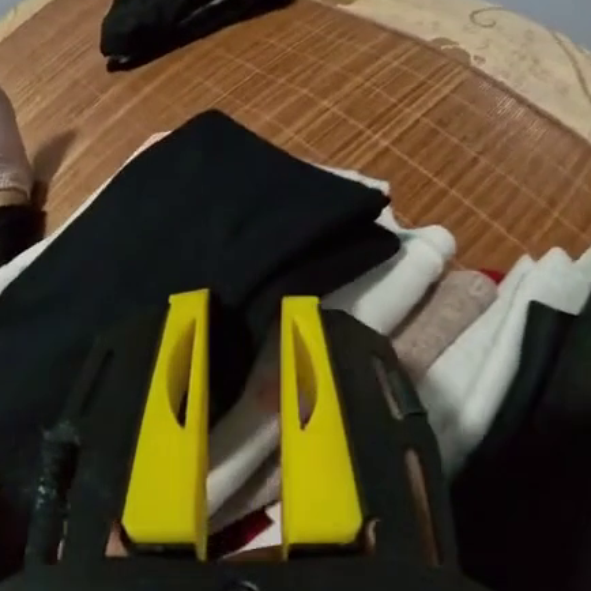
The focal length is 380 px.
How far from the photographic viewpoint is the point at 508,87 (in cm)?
36.8

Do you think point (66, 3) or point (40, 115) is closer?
point (40, 115)

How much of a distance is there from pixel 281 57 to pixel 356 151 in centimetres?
19.1

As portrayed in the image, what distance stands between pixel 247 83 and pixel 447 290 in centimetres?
37.7

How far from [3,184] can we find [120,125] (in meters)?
0.175

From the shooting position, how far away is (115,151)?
1.435 feet

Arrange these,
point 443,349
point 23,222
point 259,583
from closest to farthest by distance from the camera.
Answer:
1. point 259,583
2. point 443,349
3. point 23,222

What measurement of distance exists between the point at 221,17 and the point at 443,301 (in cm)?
54.4

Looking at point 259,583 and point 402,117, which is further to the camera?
point 402,117

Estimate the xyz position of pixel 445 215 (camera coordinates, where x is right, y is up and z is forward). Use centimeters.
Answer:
(13.8, 7.3, 33.4)

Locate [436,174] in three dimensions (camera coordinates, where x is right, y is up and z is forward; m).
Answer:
(0.138, 0.116, 0.349)

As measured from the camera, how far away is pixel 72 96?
0.511m

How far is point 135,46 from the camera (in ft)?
1.544

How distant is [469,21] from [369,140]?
0.265m

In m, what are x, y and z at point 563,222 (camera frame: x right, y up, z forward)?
(0.255, 0.071, 0.312)

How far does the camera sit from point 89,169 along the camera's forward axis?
1.432 feet

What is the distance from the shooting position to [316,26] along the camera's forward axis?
0.453m

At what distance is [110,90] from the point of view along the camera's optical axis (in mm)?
491

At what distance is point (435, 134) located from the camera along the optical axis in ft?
1.195

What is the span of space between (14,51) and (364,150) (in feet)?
3.087

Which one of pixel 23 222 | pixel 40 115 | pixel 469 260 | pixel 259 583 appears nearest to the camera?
pixel 259 583

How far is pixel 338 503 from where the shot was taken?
0.210 feet

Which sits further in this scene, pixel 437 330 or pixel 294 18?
pixel 294 18
